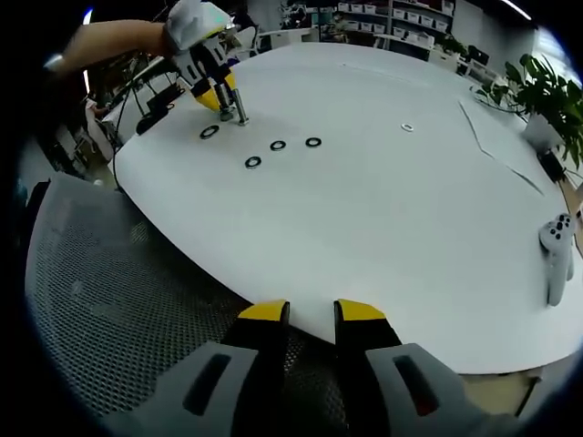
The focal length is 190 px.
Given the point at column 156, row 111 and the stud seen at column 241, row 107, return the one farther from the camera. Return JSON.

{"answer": "point at column 156, row 111"}

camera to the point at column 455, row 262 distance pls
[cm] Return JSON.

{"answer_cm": 13.1}

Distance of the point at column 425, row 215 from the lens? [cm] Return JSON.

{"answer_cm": 15.9}

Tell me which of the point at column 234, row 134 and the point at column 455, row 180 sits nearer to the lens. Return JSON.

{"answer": "point at column 455, row 180"}

